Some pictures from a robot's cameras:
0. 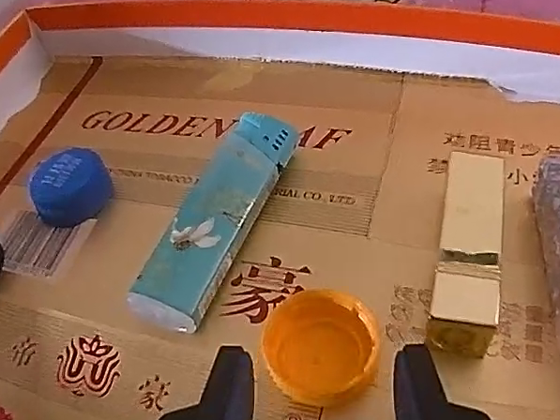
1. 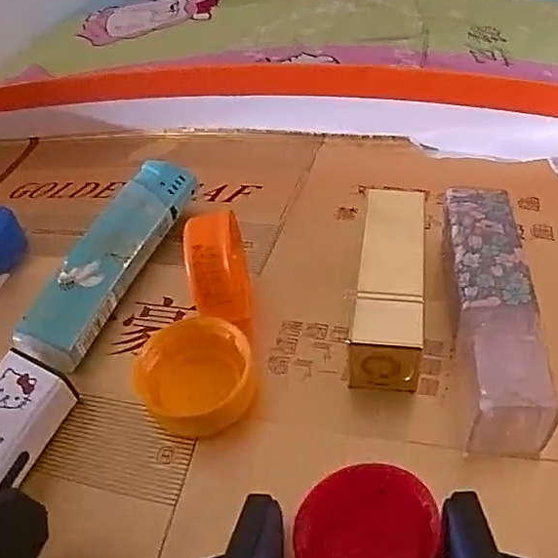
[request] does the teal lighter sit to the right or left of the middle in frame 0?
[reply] left
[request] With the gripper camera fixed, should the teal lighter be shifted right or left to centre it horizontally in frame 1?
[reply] right
